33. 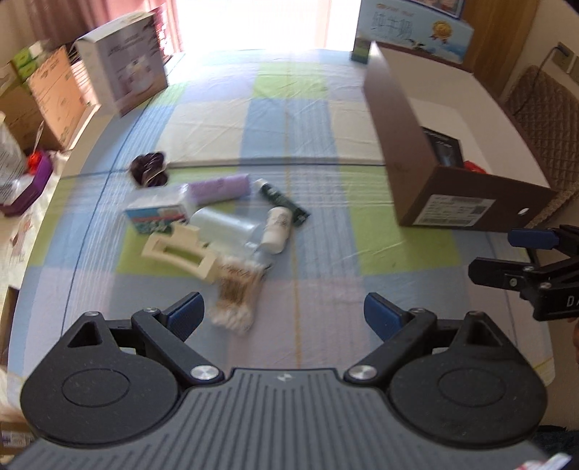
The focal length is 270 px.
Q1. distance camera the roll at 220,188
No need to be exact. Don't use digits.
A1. Thirty-three centimetres

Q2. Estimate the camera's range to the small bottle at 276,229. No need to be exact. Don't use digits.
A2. Thirty centimetres

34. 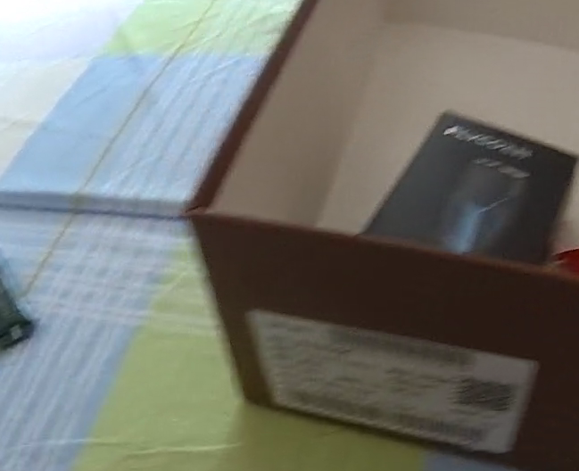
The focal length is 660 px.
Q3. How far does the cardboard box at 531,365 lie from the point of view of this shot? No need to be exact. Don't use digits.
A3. Twenty centimetres

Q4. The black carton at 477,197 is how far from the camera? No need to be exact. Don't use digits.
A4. Thirty centimetres

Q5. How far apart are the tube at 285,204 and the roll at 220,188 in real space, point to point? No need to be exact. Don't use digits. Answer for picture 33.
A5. Eight centimetres

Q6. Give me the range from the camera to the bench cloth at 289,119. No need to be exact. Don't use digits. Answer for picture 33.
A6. Forty-four centimetres

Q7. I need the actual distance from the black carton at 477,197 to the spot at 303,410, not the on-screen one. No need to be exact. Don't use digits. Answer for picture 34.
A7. Twelve centimetres

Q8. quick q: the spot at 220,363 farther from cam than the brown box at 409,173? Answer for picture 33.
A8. No

